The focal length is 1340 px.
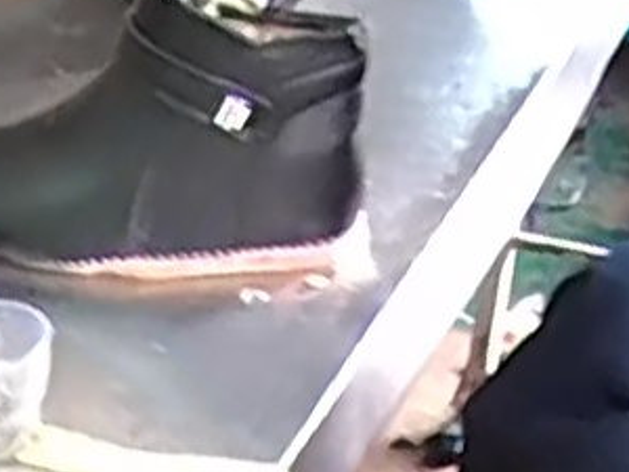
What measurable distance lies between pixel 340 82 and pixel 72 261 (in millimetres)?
171

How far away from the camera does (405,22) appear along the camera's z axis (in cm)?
97.1

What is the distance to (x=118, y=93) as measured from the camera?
0.658 meters

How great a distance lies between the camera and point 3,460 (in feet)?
1.850

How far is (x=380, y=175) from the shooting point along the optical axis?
75.7 cm

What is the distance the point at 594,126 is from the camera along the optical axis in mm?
2158

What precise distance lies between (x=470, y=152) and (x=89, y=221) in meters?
0.240

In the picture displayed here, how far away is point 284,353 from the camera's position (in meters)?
0.648

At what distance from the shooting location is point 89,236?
2.278 feet

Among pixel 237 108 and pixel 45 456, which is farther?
pixel 237 108

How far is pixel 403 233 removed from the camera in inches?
29.05

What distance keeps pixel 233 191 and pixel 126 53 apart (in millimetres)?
86

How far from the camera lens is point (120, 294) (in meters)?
0.694

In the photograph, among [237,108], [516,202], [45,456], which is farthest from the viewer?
[516,202]

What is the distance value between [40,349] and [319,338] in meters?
0.138

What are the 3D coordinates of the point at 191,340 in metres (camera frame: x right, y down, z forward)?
(-0.061, 0.052, 0.668)

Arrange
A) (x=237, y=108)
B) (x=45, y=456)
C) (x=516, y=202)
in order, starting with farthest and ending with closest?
(x=516, y=202) → (x=237, y=108) → (x=45, y=456)

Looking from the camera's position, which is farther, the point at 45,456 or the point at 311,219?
the point at 311,219

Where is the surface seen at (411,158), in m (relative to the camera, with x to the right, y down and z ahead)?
(0.058, -0.046, 0.794)

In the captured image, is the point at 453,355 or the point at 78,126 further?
the point at 453,355

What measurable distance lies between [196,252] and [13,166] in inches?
4.17

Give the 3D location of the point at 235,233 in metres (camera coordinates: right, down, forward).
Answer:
(-0.040, -0.001, 0.678)

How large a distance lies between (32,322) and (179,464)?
92 mm
